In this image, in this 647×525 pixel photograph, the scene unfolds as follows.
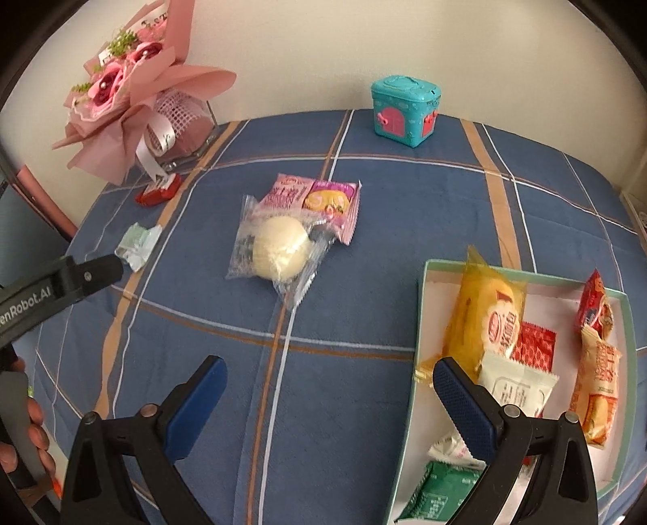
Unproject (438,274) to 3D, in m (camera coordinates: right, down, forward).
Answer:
(0.090, -0.009, 0.189)

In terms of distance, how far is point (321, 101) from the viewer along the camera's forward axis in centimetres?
35.2

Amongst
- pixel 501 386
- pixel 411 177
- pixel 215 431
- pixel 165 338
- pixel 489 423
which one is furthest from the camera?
pixel 411 177

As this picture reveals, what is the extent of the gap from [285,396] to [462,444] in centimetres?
13.5

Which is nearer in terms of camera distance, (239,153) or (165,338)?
(165,338)

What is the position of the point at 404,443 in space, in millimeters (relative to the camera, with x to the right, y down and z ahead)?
(50, 103, 133)

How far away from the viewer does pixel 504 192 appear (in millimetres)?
234

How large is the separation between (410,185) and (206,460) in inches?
13.45

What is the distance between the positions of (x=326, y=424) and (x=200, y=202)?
0.996 feet

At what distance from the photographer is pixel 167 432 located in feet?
0.18

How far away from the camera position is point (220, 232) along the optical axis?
0.26 meters

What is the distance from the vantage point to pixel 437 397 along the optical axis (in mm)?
160

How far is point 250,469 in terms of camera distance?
0.15 m

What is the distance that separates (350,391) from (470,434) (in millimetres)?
116

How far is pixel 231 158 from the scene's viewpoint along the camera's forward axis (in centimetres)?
32.8

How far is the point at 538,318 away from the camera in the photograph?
16.9 centimetres

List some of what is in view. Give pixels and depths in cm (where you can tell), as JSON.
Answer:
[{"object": "red candy pack", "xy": [158, 193], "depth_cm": 29.9}, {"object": "clear-wrapped round bun", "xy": [279, 248]}, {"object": "pink rose bouquet", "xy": [134, 96]}, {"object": "pink cake pack", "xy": [313, 201], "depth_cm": 21.8}, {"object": "mint-rimmed tray", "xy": [425, 299]}, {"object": "teal toy box", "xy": [405, 107], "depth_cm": 23.6}]

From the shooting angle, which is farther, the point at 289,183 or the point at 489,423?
the point at 289,183
